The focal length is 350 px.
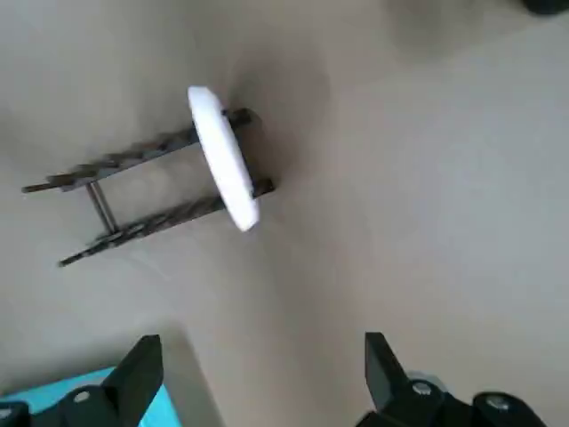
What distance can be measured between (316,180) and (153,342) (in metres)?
0.404

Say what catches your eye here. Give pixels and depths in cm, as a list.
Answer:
- plate (224, 157): 34.5 cm

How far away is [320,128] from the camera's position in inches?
20.12

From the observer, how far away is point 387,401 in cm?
10.2

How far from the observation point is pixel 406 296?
55.6 centimetres

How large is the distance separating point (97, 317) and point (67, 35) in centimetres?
44.0

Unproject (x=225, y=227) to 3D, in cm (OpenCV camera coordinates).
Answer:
(-9.5, 1.9, 54.2)

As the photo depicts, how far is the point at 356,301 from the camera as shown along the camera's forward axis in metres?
0.560

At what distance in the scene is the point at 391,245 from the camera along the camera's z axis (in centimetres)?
54.2

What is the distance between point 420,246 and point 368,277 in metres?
0.095

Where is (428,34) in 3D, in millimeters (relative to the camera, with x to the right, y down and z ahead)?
(201, -256, 483)

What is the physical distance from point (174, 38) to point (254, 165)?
0.697 feet

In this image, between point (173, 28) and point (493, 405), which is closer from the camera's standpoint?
point (493, 405)

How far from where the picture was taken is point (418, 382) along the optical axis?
0.100 m

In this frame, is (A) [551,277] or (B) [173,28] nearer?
(B) [173,28]

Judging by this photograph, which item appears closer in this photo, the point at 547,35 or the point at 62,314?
the point at 547,35

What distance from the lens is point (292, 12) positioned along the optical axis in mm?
481

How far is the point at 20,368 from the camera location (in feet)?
1.964
